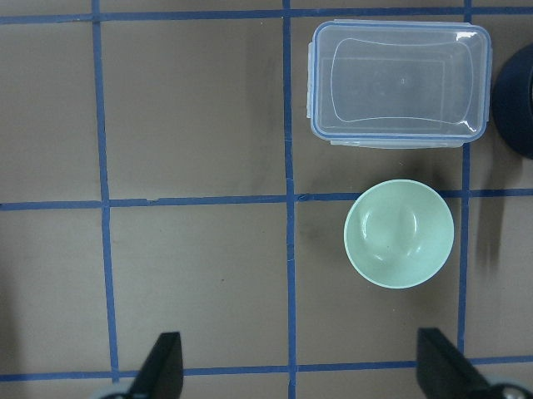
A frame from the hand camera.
the bowl at [398, 226] side relative to gripper (left/right): right
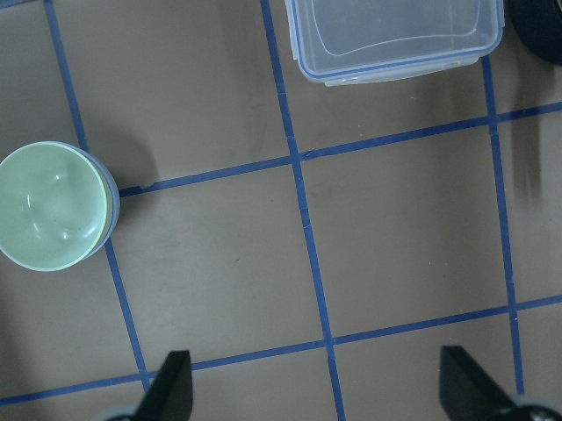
the bowl at [59, 206] side relative to gripper (left/right): left
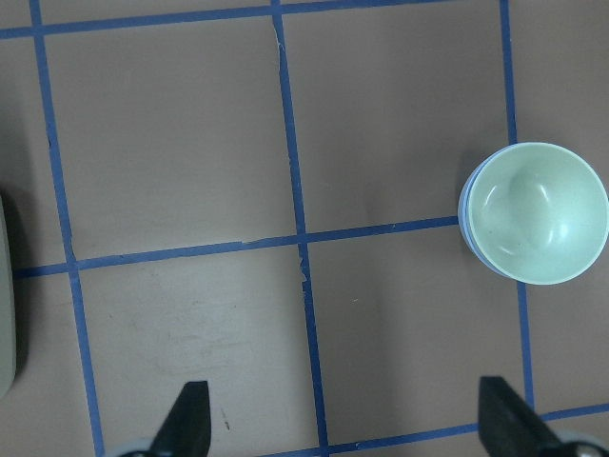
the bowl at [534, 204] side relative to gripper (left/right): right
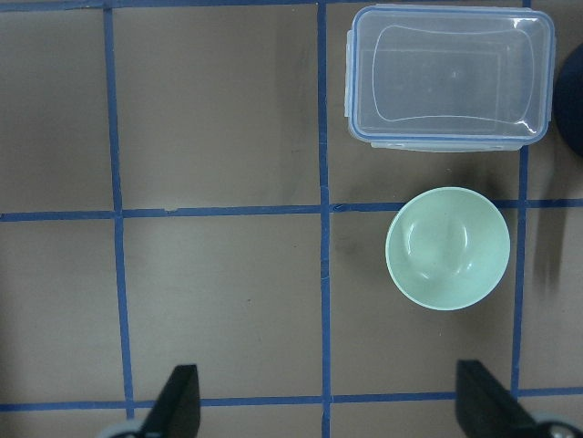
the bowl at [448, 237] side relative to gripper (left/right): right
